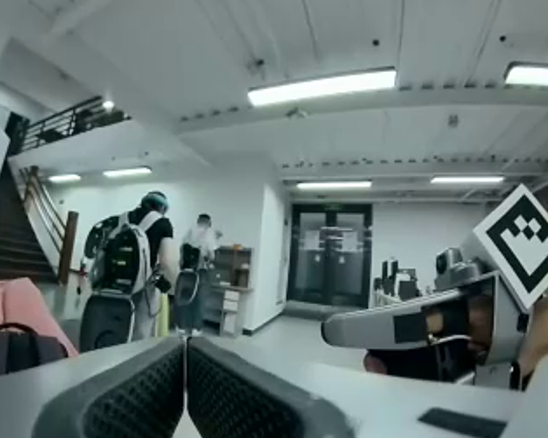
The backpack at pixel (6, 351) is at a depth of 0.36 meters.
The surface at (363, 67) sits 2.37 meters from the camera.
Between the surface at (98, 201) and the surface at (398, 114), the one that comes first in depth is the surface at (398, 114).
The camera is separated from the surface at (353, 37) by 2.01 meters.
